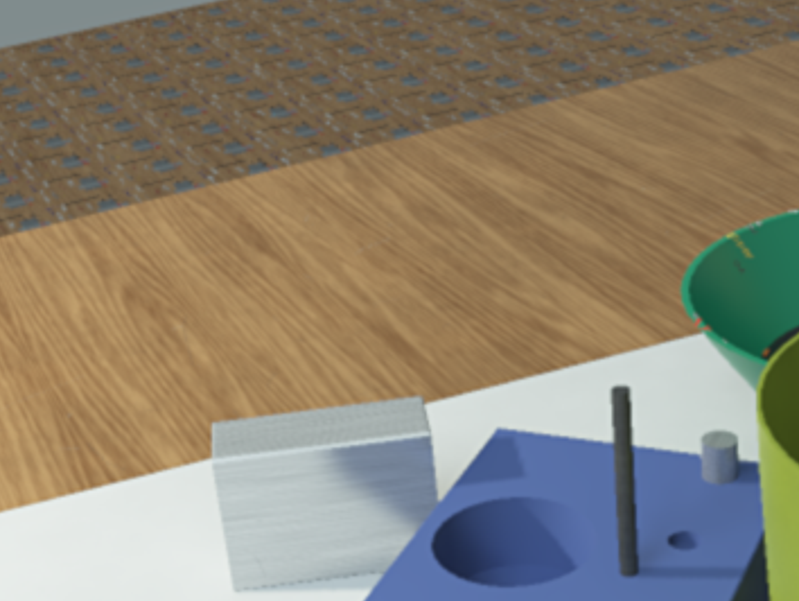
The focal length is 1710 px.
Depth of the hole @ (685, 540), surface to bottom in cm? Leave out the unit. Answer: 0.4
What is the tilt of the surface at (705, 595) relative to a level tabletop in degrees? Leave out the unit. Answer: 0
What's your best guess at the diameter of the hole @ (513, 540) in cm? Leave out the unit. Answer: 4.8
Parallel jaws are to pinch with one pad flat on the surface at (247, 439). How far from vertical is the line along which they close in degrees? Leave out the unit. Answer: 0
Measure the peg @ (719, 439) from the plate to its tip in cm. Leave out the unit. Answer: 1.2
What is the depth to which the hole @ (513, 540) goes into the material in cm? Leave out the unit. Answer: 2.5
